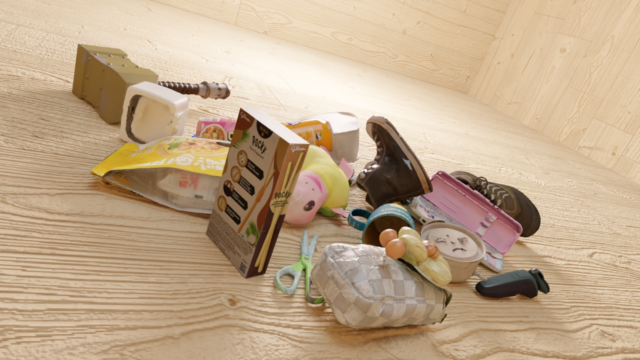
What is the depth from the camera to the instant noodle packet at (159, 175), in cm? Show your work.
Edges: (92, 169), (214, 202)
Actual span across the view ≈ 19.8 cm
Span in pixels = √((214 − 92)² + (202 − 169)²) = 126 px
Focal length ≈ 460 px
Distance = focal length × actual span / span in pixels = 460 × 19.8 / 126 = 72.3 cm
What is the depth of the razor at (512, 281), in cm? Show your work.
Edges: (475, 288), (547, 282)
Actual span across the view ≈ 11.8 cm
Span in pixels = √((547 − 475)² + (288 − 282)²) = 72 px
Distance = focal length × actual span / span in pixels = 460 × 11.8 / 72 = 75.4 cm
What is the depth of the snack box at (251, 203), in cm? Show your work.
Edges: (277, 121), (230, 261)
Actual span across the view ≈ 18.6 cm
Span in pixels = √((277 − 230)² + (261 − 121)²) = 148 px
Distance = focal length × actual span / span in pixels = 460 × 18.6 / 148 = 57.8 cm
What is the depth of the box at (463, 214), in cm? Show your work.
Edges: (411, 200), (503, 262)
Actual span across the view ≈ 21.4 cm
Span in pixels = √((503 − 411)² + (262 − 200)²) = 111 px
Distance = focal length × actual span / span in pixels = 460 × 21.4 / 111 = 88.7 cm
